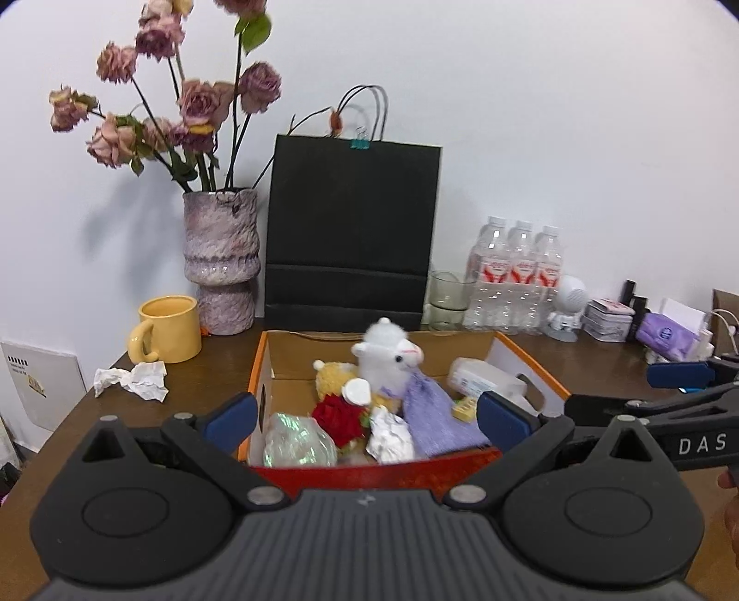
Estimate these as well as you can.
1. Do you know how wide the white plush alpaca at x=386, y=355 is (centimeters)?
6.2 cm.
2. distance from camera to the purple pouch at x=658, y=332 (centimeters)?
52.5 cm.
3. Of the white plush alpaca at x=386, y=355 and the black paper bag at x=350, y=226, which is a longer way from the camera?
The black paper bag.
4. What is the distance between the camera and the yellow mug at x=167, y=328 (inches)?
17.0 in.
